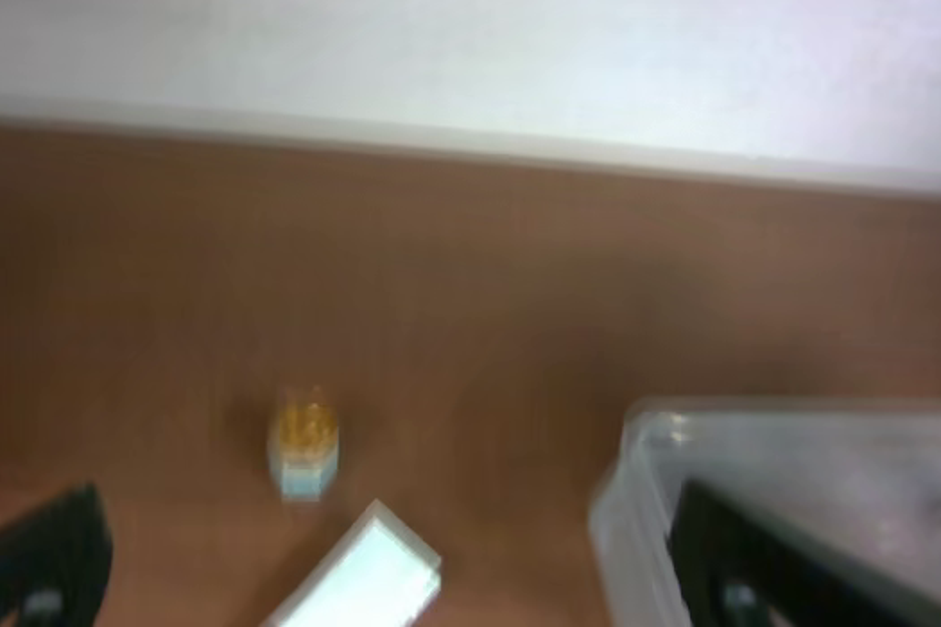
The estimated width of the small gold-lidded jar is 4.0cm.
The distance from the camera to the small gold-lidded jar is 34.7cm.
